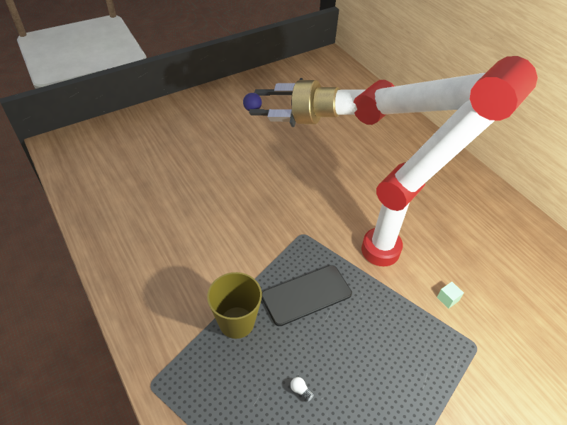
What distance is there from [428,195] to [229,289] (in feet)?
1.685

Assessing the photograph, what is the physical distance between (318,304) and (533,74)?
1.661ft

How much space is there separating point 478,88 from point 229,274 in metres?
0.476

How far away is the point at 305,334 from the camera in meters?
0.856

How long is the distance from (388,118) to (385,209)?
0.474 m

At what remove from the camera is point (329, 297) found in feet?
2.945

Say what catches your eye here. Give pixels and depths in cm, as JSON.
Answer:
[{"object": "bulb", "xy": [301, 388], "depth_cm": 77.3}, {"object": "cup", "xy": [234, 303], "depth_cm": 87.4}, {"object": "phone", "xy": [305, 295], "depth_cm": 89.9}, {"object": "ball", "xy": [251, 101], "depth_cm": 95.6}]

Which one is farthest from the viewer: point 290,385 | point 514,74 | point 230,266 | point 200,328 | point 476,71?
point 476,71

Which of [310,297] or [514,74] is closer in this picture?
[514,74]

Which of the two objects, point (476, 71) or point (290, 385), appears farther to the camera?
point (476, 71)

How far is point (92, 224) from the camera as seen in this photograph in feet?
3.286

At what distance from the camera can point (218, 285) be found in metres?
0.821

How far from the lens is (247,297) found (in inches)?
33.66

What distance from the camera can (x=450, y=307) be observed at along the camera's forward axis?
90.1 cm

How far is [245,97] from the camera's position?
0.963 metres

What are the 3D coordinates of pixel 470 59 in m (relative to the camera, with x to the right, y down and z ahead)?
(0.417, -0.341, 1.079)

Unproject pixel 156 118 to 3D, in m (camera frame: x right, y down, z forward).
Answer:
(-0.321, -0.238, 1.230)

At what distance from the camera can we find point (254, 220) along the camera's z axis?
1023mm
